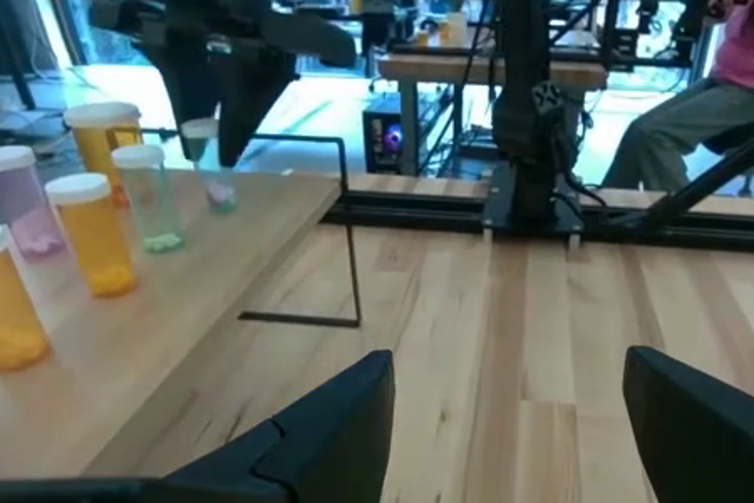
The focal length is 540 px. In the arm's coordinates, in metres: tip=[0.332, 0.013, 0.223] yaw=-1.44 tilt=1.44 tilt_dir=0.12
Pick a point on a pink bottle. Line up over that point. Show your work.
Pink bottle: pixel (5, 163)
Where the gripper would land: below the picture
Error right in the picture ≈ -0.262 m
Error up in the picture ≈ 0.207 m
Picture right, in the arm's axes = (cos(yaw), sin(yaw)) = (cos(-1.44), sin(-1.44)) = (0.130, -0.991)
Picture up, in the arm's axes = (-sin(yaw), cos(yaw)) = (0.991, 0.130)
Move = error right × picture right + error up × picture up = -0.262 × (0.130, -0.991) + 0.207 × (0.991, 0.130) = (0.171, 0.287) m
New position = tip + move = (0.332, 0.013) + (0.171, 0.287) = (0.503, 0.300) m
Distance to move = √(0.171² + 0.287²) = 0.334 m
Already lined up (within 0.02 m)? 0.334 ≥ 0.02, so no
